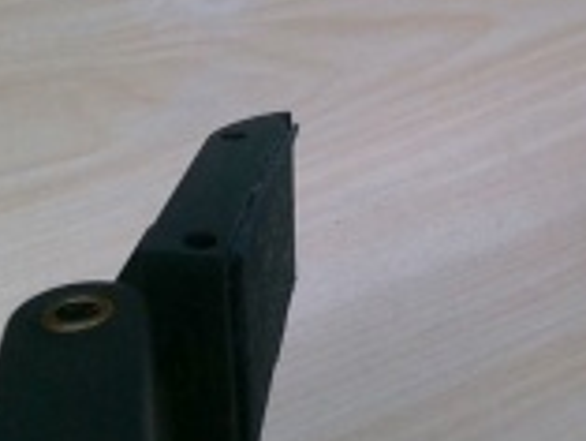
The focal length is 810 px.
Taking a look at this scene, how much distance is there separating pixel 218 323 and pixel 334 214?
0.429ft

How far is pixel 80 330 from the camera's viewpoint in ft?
0.247

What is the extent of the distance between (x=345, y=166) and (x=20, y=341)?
0.153 metres

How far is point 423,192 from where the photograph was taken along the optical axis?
217 millimetres

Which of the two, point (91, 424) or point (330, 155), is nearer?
point (91, 424)

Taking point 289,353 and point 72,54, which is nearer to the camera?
point 289,353

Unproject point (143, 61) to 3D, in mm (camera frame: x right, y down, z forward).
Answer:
(-41, -45, 235)

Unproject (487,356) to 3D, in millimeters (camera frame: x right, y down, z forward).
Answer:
(47, 33, 192)

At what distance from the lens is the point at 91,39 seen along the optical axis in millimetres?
238

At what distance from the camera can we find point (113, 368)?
7.0cm

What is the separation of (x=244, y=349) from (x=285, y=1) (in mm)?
185

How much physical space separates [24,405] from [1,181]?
0.511ft

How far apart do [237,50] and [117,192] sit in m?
0.058

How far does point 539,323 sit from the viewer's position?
197 mm

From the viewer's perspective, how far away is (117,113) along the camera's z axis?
22.5 cm

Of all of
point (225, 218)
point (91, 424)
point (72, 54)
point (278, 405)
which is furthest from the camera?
point (72, 54)

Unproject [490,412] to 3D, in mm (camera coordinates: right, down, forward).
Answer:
(46, 44, 185)

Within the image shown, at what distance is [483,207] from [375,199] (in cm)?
3.0

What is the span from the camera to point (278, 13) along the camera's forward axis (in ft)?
0.814

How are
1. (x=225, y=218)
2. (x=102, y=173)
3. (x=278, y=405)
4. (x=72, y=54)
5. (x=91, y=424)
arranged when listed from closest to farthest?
(x=91, y=424) < (x=225, y=218) < (x=278, y=405) < (x=102, y=173) < (x=72, y=54)

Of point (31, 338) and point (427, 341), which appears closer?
point (31, 338)

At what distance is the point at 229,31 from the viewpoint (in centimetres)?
24.3

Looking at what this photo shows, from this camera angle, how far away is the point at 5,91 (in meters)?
0.226
